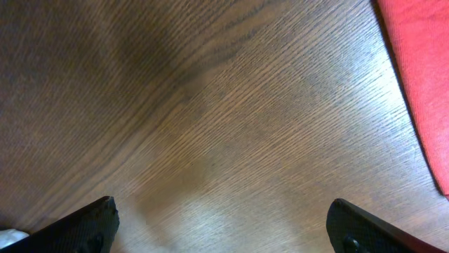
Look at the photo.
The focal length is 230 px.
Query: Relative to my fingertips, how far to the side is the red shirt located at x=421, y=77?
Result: Just about 124 mm right.
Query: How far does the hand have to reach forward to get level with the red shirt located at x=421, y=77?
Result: 69 mm ahead.
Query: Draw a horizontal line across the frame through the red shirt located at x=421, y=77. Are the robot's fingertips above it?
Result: No.
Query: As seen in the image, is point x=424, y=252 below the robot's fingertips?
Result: Yes.
